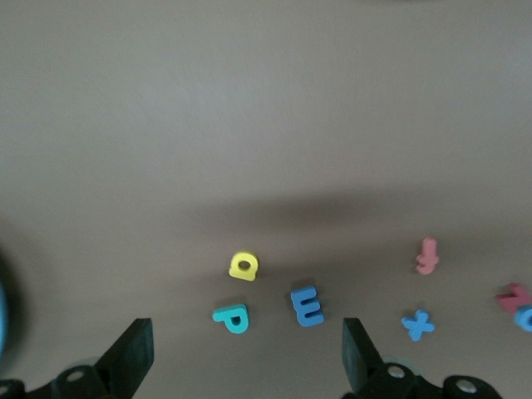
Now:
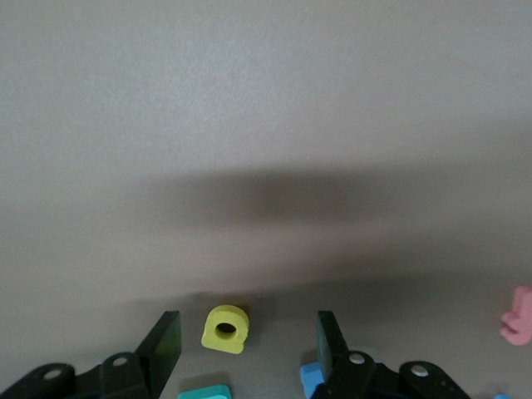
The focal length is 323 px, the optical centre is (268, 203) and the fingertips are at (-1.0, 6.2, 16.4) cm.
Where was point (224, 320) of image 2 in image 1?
[243, 259]
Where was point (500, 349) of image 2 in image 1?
[417, 279]
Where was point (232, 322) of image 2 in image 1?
[248, 260]
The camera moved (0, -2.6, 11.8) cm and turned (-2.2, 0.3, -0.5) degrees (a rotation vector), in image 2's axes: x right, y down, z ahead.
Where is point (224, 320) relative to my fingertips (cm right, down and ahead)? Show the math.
In image 1: (243, 259)
Lens distortion: small
With the camera's turn undone = (243, 259) rotated by (2.2, -0.3, 0.5) degrees = (241, 246)
Parallax in y = 246 - 320 = -74 px
Pixels from centre = 246 - 203 = 43 px
Depth = (focal length × move down - pixels from centre × move ahead) / parallax = (323 × (-2.6) - 43 × 11.8) / (-74) = (-839.8 - 507.4) / (-74) = -1347.2 / (-74) = 18.2 cm
Right of the camera = (x - centre x) × depth / focal length = (224 - 268) × 18.2 / 323 = -2.5 cm
Down from the camera = (y - centre y) × depth / focal length = (320 - 203) × 18.2 / 323 = 6.6 cm
From the fingertips = (right, down, depth) - fingertips = (-2.5, 6.6, 18.2) - (-1.0, 6.2, 16.4) = (-1.5, 0.4, 1.8) cm
Is that point where the fingertips would close? no
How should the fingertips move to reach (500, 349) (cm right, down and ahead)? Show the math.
In image 1: (417, 279)
Lens distortion: small
With the camera's turn undone = (417, 279) rotated by (2.2, -0.3, 0.5) degrees = (413, 267)
Parallax in x = 413 - 500 = -87 px
Pixels from centre = 413 - 268 = 145 px
Depth = (focal length × move right - pixels from centre × move ahead) / parallax = (323 × 0 - 145 × 11.8) / (-87) = (0 - 1711) / (-87) = -1711 / (-87) = 19.7 cm
Right of the camera ≈ 14.3 cm
Down from the camera ≈ 9.0 cm
From the fingertips = (right, down, depth) - fingertips = (14.3, 9.0, 19.7) - (-1.0, 6.2, 16.4) = (15.3, 2.8, 3.3) cm
Is that point where the fingertips would close? no
